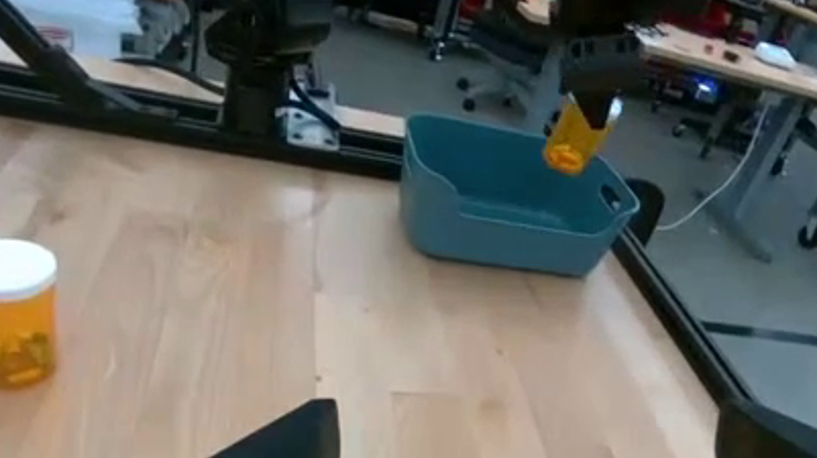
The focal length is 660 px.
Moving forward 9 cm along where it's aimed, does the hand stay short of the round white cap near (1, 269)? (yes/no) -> yes
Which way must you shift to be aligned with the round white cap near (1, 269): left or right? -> left
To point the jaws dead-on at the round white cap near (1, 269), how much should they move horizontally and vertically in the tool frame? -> left: 23.1 cm, then down: 3.6 cm
